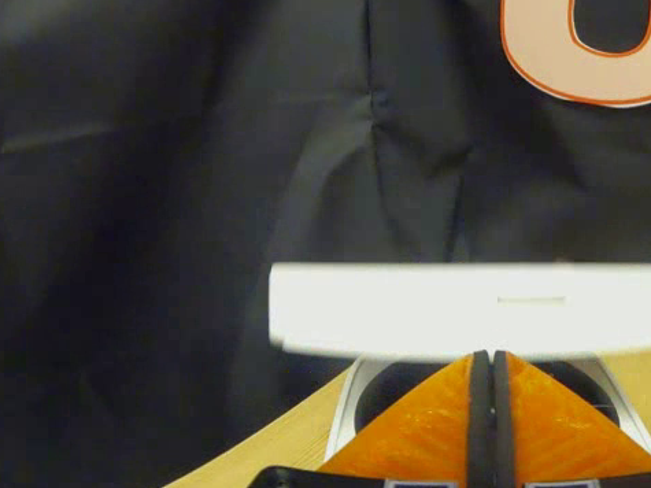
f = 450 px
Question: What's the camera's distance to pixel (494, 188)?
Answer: 69.3 centimeters

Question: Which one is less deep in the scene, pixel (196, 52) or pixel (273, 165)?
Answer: pixel (196, 52)

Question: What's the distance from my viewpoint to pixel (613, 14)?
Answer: 37.4 centimeters

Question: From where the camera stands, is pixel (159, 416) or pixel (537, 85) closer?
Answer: pixel (537, 85)

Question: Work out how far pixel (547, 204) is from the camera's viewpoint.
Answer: 60.5 centimeters

